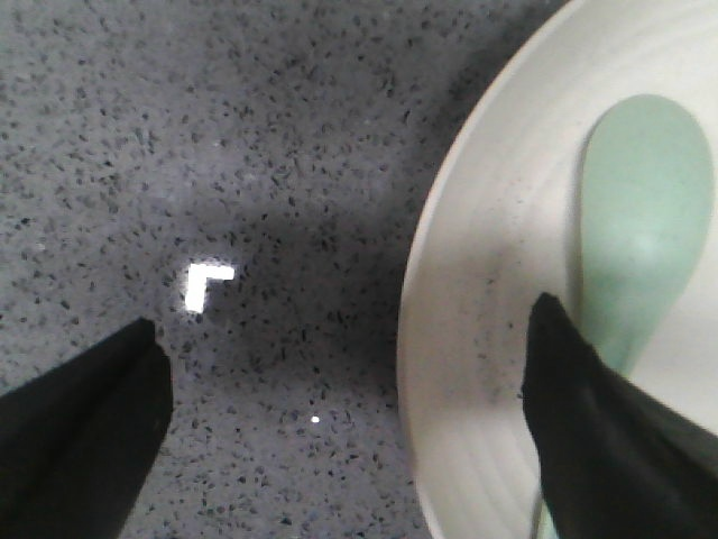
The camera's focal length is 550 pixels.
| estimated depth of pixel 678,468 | 6.9 cm |
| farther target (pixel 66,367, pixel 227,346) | pixel 227,346 |
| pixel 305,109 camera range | 16.1 cm |
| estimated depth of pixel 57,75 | 16.2 cm |
